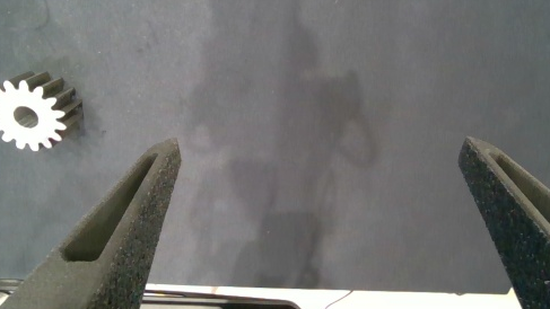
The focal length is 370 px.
Operator: Where along the depth axis is the surface at column 29, row 115, counting from the camera? No need to be exact.
Robot: 10 inches
Operator: Depth to the surface at column 433, row 195, please. No need to be exact.
Robot: 13 inches
Operator: Need the closer of the surface at column 439, row 139 and the surface at column 487, row 206 to the camera.
Robot: the surface at column 487, row 206
Operator: Give the range difference of the surface at column 175, row 205 relative to the surface at column 55, row 94. No need to be exact.
Robot: 2 inches
Operator: How far away from the viewer does the surface at column 453, row 201 sit? No need to be exact.
Robot: 14 inches
